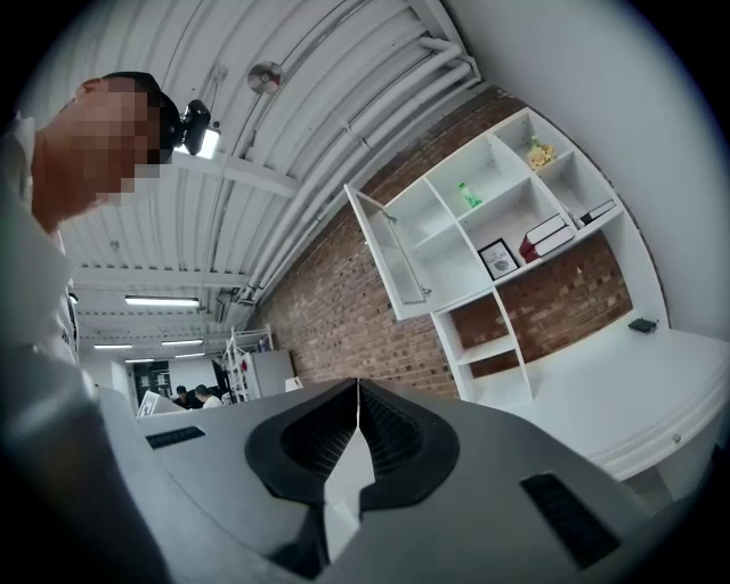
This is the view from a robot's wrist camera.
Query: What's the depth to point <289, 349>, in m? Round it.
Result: Approximately 2.32 m.
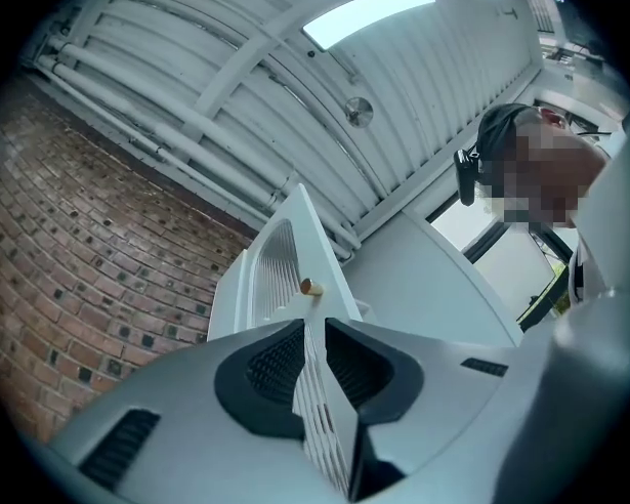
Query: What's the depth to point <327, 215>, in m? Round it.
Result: Approximately 1.21 m.
